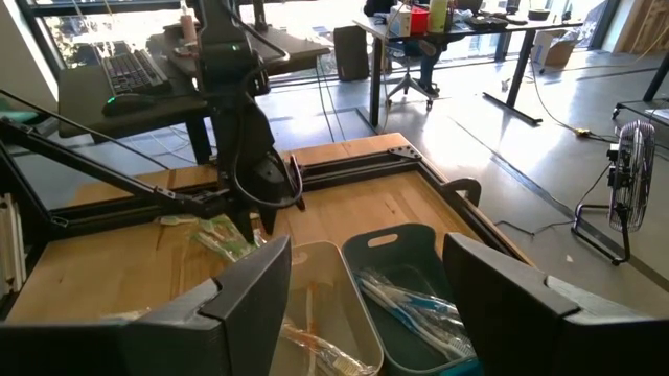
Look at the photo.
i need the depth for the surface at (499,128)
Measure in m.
2.8 m.
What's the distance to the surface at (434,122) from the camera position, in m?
2.9 m.
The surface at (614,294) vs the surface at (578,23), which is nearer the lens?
The surface at (614,294).
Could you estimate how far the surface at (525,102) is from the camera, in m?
3.1 m.
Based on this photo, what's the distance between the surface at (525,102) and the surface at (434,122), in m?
1.0 m.
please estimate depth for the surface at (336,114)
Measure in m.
3.0 m.
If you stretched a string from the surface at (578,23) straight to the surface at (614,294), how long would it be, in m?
2.1 m.
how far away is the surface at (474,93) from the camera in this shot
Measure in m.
3.4 m.
